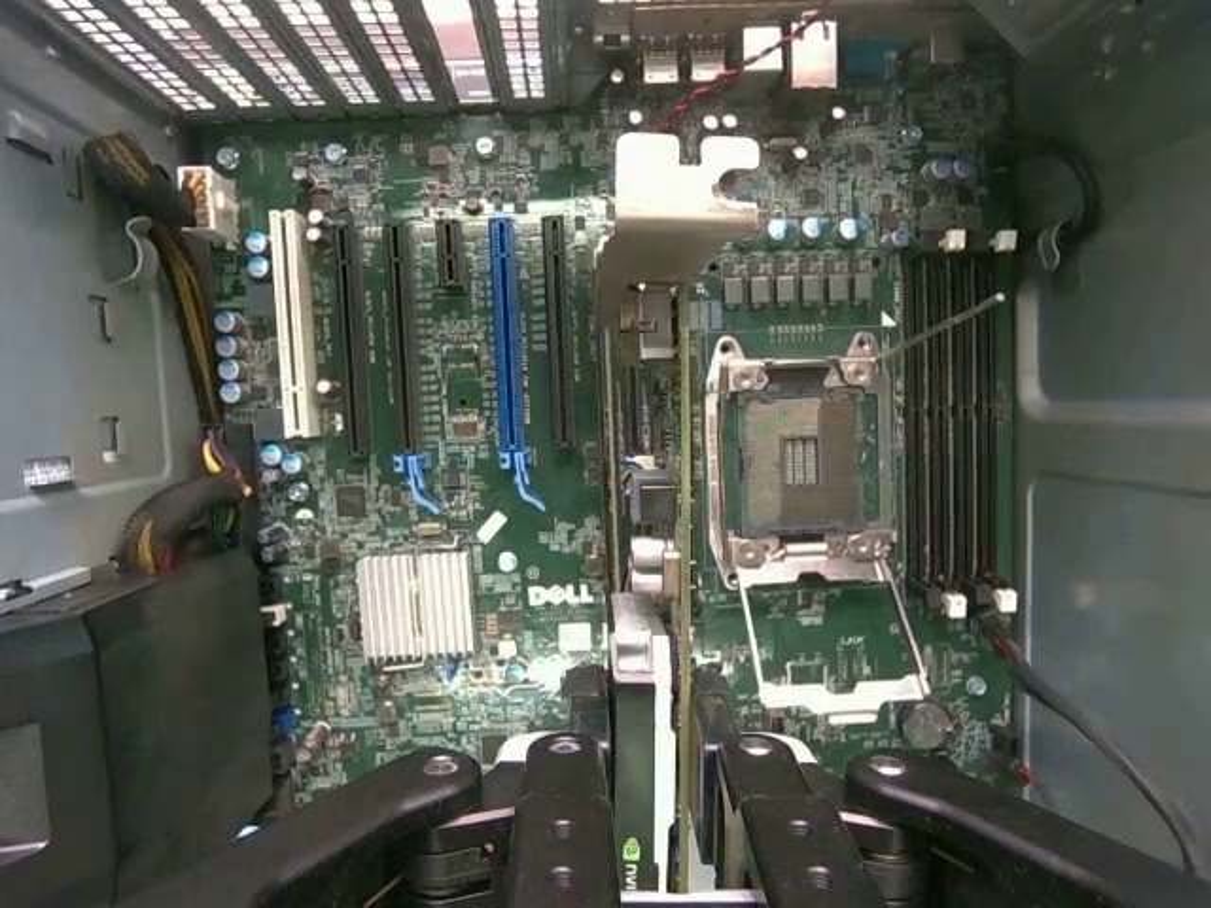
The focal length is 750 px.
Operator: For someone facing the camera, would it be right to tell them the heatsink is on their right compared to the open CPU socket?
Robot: yes
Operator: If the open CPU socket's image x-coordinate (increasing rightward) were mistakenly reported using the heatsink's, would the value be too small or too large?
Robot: too small
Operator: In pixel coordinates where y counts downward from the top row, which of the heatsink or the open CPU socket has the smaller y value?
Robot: the open CPU socket
